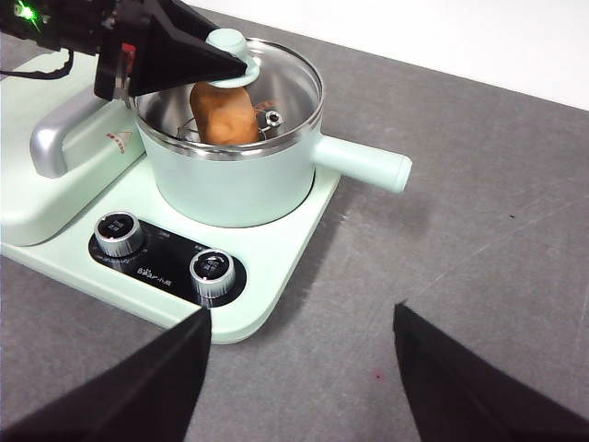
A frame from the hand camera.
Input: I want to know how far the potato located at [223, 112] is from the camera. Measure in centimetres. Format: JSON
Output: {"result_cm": 34.4}
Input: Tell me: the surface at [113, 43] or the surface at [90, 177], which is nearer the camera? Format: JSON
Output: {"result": "surface at [113, 43]"}
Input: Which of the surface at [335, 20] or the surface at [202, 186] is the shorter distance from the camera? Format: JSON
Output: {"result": "surface at [202, 186]"}
